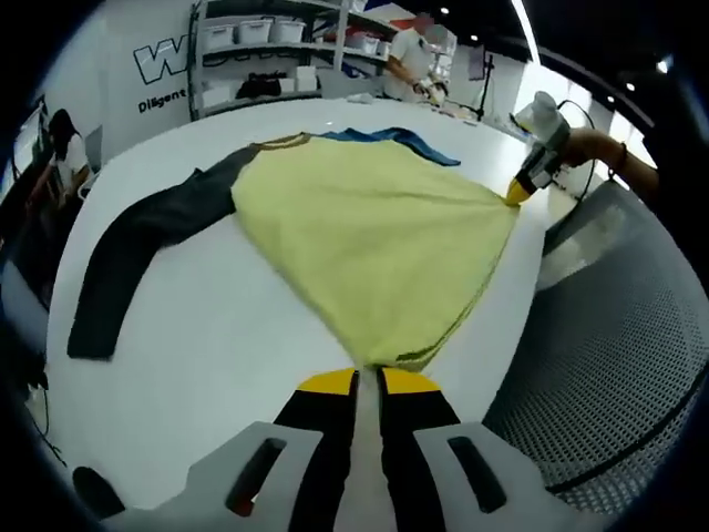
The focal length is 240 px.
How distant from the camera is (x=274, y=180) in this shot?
27.3cm

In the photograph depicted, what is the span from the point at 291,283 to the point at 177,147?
0.58 metres

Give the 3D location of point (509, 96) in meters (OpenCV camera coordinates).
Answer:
(3.099, -3.511, 3.155)

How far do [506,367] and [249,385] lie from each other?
0.18 meters

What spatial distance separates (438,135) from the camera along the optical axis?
2.060 ft

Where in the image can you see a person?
(415,61)

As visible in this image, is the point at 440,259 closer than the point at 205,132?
Yes

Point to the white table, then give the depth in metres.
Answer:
(211,344), 0.129 metres

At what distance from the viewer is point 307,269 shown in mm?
180

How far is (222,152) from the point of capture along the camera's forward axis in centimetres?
36.6

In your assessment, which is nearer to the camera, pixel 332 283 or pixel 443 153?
pixel 332 283

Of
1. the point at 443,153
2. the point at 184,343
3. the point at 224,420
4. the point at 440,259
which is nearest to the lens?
the point at 224,420

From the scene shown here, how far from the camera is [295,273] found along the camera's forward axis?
0.18 m

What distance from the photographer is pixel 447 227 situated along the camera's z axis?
0.808 feet

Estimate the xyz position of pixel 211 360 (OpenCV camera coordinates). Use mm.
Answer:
(-96, 61, 121)

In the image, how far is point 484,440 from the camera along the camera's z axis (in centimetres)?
4.7

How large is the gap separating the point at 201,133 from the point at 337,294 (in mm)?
695

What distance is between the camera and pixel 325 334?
0.15m

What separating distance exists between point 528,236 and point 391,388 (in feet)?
1.03
